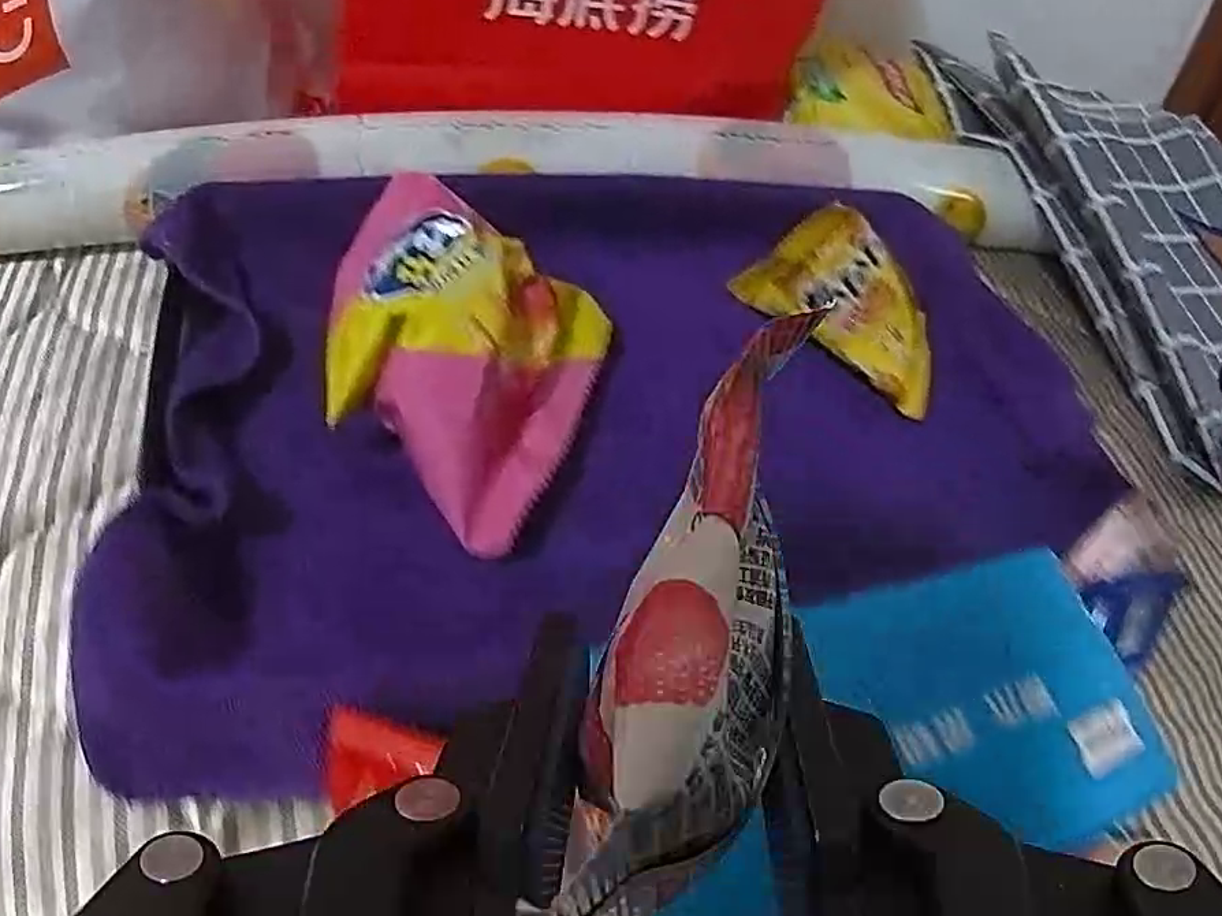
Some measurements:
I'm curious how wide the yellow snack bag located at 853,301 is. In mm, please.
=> It measures about 46 millimeters.
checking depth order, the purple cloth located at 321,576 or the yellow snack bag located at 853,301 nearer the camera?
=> It looks like the purple cloth is nearer.
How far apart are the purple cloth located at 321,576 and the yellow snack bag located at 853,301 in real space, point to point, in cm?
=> 22 centimeters or so.
